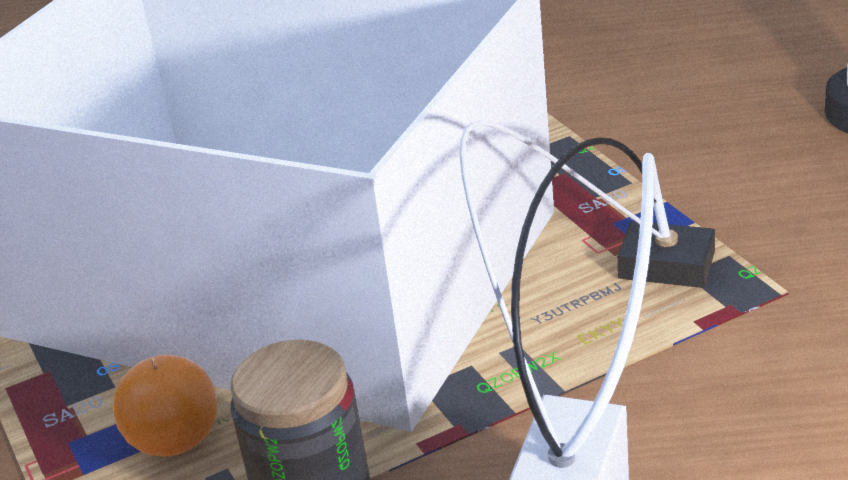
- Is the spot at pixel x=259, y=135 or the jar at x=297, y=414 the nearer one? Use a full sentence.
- Of the two, the spot at pixel x=259, y=135 and the jar at x=297, y=414, the one nearest the camera is the jar at x=297, y=414.
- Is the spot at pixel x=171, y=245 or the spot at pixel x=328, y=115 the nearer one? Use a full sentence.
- Of the two, the spot at pixel x=171, y=245 and the spot at pixel x=328, y=115, the one nearest the camera is the spot at pixel x=171, y=245.
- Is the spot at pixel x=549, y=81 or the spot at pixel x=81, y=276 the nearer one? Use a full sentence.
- Of the two, the spot at pixel x=549, y=81 and the spot at pixel x=81, y=276, the one nearest the camera is the spot at pixel x=81, y=276.
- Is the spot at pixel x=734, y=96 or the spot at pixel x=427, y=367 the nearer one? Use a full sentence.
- Of the two, the spot at pixel x=734, y=96 and the spot at pixel x=427, y=367, the one nearest the camera is the spot at pixel x=427, y=367.
